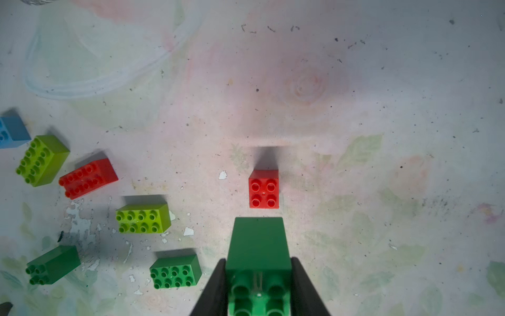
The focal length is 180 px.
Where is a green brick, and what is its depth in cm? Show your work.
Position in the image: (174, 272)
Edge pixels: (150, 274), (200, 269)
Span in the image = sqrt((200 - 150)^2 + (274 - 269)^2) = 50 px
Real span ≈ 7.0 cm
Depth = focal length * real span / span in the image = 180 * 7.0 / 50 = 25.2 cm
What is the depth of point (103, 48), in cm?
22.8
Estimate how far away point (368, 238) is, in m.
0.225
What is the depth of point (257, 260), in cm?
8.2
